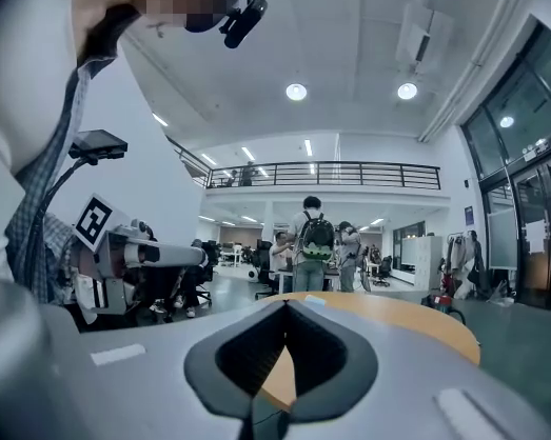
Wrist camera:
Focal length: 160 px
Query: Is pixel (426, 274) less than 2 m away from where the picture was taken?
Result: no
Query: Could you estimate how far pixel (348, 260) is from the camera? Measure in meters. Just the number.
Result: 2.01
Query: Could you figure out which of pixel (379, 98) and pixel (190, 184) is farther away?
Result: pixel (379, 98)
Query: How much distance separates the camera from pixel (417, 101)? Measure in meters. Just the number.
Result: 2.39
